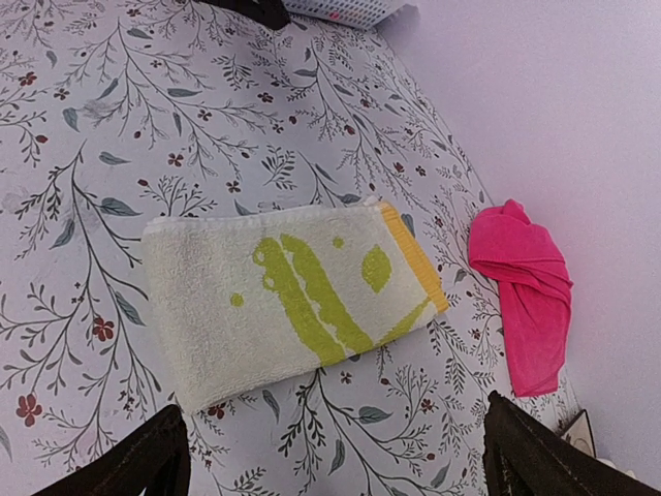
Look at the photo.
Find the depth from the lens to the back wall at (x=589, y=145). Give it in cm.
Around 36.9 cm.

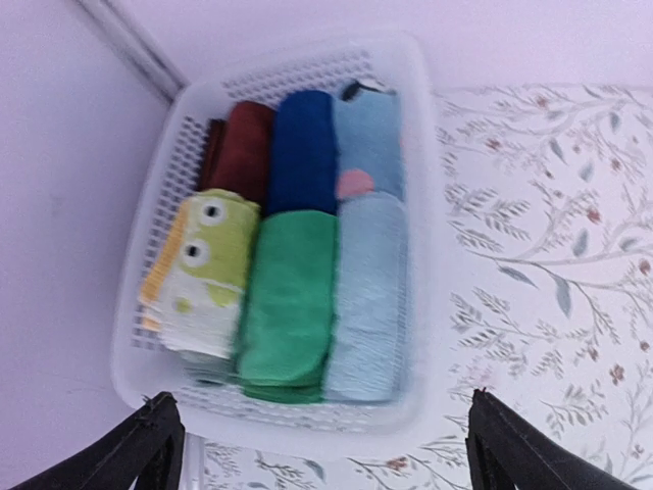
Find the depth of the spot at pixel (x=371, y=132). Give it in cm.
Around 29.7 cm.

